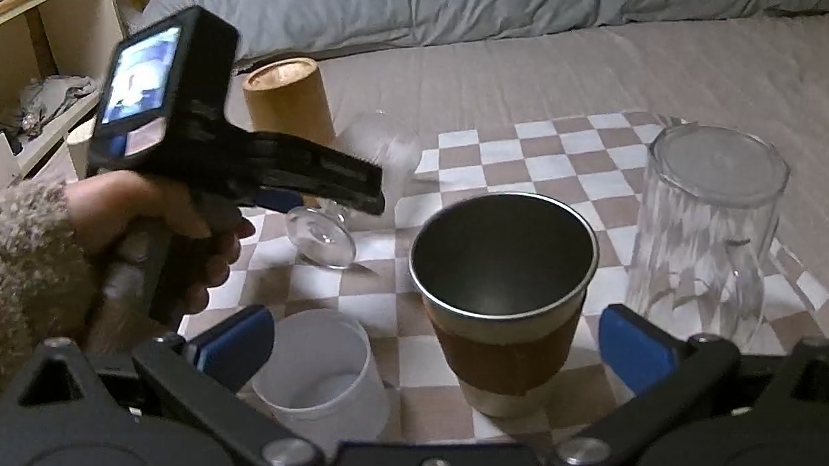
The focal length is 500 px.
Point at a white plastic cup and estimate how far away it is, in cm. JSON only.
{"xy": [322, 387], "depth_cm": 26.9}
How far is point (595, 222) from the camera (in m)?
0.381
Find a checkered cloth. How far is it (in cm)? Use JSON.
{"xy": [582, 161], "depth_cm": 45.4}
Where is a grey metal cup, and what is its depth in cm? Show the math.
Position in the image: (503, 268)
Edges: (479, 197), (553, 377)
Size in pixels = √((553 − 479)² + (377 − 197)²) = 195 px
Actual size ≈ 9.8 cm
Depth = focal length × actual size ÷ size in pixels = 500 × 9.8 ÷ 195 = 25.1 cm
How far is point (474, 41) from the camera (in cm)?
104.4
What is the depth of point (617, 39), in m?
0.950
